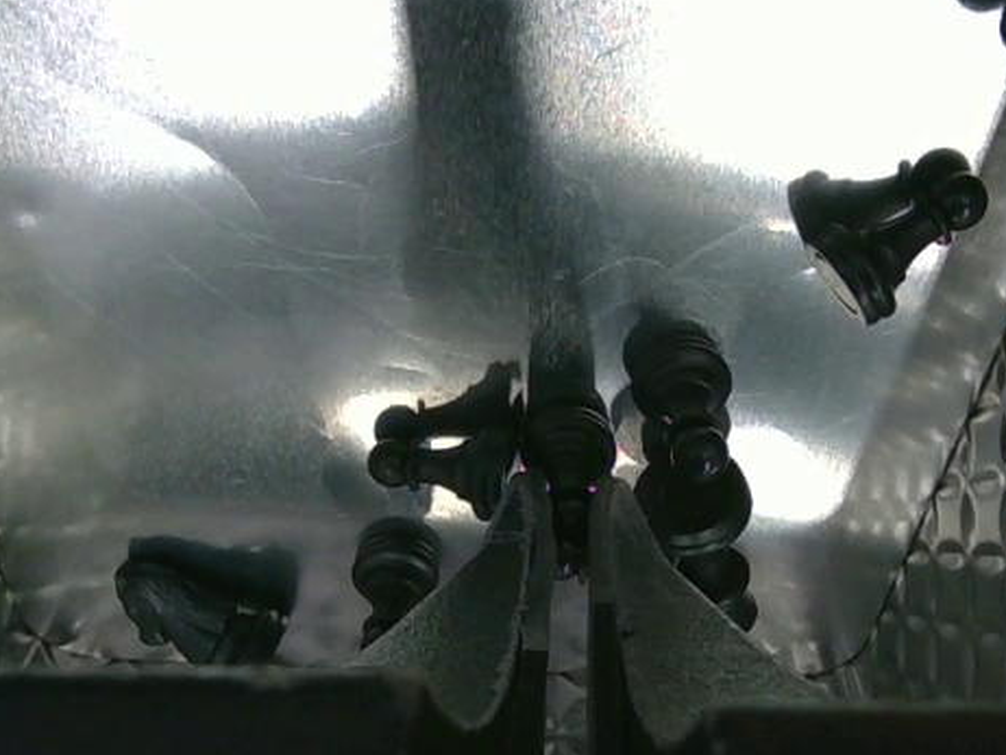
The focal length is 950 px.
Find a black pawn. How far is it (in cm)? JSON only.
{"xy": [867, 220], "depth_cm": 13.4}
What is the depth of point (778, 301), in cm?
14.8
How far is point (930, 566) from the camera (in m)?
0.17
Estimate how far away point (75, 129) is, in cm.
12.6
